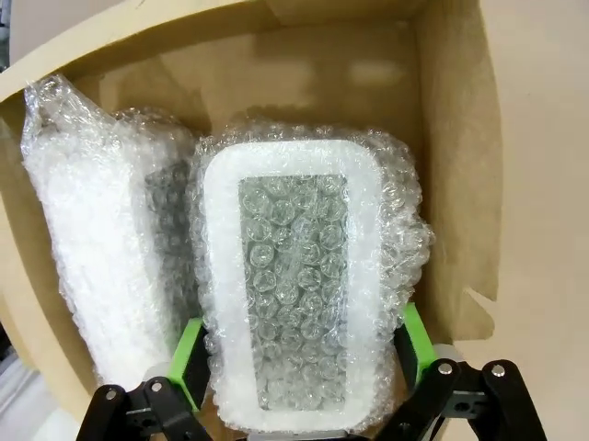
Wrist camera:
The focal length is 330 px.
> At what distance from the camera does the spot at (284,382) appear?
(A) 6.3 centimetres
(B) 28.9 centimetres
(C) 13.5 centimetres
C
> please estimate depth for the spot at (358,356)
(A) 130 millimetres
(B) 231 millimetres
A
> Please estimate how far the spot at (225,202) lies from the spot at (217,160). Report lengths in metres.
0.016 metres
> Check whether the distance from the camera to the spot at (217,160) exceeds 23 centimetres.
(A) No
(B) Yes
A
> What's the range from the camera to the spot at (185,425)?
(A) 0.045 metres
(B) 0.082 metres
B
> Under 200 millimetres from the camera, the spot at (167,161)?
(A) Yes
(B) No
A
